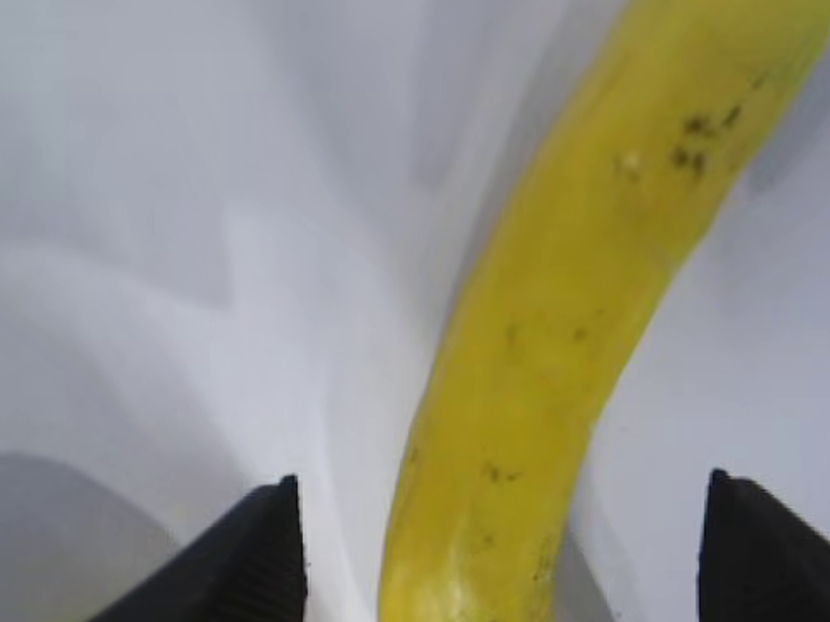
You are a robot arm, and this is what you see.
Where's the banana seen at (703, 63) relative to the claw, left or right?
right
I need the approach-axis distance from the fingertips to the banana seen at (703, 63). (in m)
around 0.034 m
